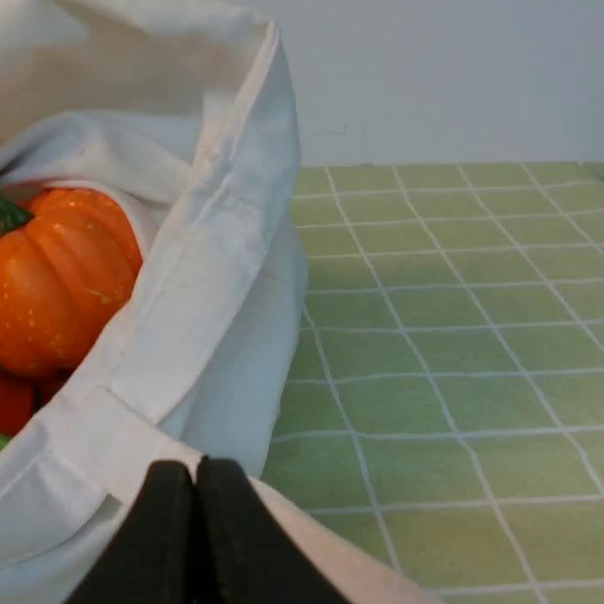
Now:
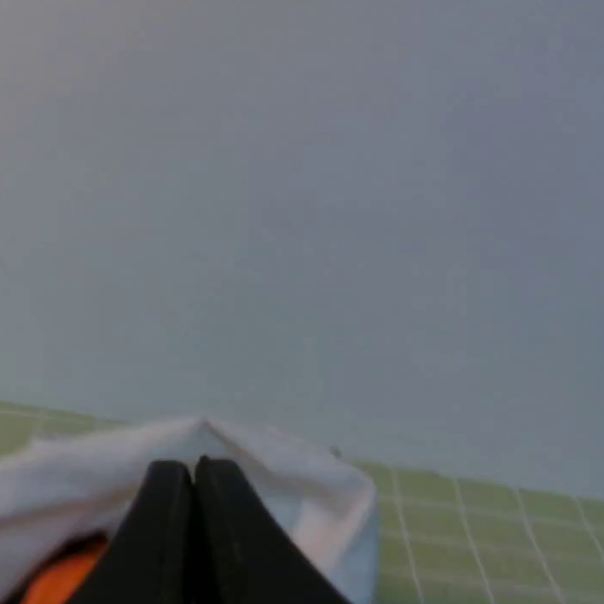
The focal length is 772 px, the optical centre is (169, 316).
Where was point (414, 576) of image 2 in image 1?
[362, 256]
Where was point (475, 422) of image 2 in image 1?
[410, 91]
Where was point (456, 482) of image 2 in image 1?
[397, 173]
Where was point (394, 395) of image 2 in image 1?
[319, 74]
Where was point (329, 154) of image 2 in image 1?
out of view
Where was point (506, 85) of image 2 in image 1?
out of view
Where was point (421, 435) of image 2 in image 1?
[353, 119]
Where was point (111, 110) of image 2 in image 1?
out of view
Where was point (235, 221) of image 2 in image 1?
out of view
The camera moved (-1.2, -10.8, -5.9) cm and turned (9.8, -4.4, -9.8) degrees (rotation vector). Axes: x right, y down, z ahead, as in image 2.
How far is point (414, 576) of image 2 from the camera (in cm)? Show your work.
Match in image 1: (362, 256)
Lens distortion: small
Without the rotation = (362, 256) rotated by (-9.8, 4.4, 9.8) degrees = (424, 428)
Parallax in y = 428 - 576 = -148 px
Pixels from centre = 428 - 316 = 112 px
Depth = (focal length * move down - pixels from centre * move ahead) / parallax = (772 * (-10.8) - 112 * (-5.9)) / (-148) = (-8337.6 - (-660.8)) / (-148) = -7676.8 / (-148) = 51.9 cm
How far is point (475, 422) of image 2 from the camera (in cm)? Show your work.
Match in image 1: (410, 91)
Lens distortion: small
Without the rotation = (410, 91) rotated by (-9.8, 4.4, 9.8) degrees = (492, 273)
Parallax in y = 273 - 422 = -149 px
Pixels from centre = 273 - 316 = -43 px
Depth = (focal length * move down - pixels from centre * move ahead) / parallax = (772 * (-10.8) - (-43) * (-5.9)) / (-149) = (-8337.6 - 253.7) / (-149) = -8591.3 / (-149) = 57.7 cm
